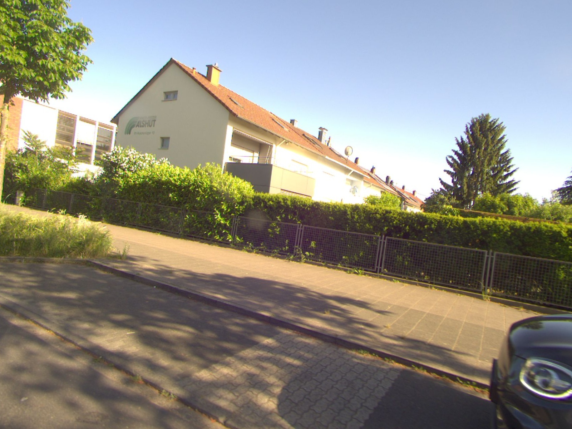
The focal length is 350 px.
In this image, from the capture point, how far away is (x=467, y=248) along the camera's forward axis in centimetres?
822

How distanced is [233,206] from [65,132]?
1477 inches

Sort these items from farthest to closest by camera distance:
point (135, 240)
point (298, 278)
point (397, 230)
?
point (135, 240) → point (397, 230) → point (298, 278)

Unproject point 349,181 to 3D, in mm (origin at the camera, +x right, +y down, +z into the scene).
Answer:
(6177, -3118, 34057)

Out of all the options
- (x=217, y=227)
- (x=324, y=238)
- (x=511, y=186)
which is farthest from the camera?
(x=511, y=186)

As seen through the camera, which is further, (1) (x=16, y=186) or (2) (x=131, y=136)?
(2) (x=131, y=136)

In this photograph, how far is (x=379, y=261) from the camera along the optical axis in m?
9.53

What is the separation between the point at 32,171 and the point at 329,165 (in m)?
19.2

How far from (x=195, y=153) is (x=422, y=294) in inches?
601

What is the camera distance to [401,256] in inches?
355

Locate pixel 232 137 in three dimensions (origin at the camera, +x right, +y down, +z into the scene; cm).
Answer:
(-300, -420, 2014)

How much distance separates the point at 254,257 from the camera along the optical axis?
10309mm

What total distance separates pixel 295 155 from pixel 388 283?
1631 centimetres

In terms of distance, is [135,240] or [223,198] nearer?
[135,240]

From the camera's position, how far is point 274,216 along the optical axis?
11.1 metres

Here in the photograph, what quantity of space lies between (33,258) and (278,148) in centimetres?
1666

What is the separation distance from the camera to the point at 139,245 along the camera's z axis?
32.5ft

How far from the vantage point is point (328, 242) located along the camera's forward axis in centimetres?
1029

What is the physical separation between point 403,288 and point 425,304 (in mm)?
1496

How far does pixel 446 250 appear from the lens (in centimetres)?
853

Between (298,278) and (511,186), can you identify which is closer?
(298,278)

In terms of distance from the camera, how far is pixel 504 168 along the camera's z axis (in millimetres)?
42569

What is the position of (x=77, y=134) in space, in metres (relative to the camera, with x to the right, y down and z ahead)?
(-23.77, -8.74, 41.40)
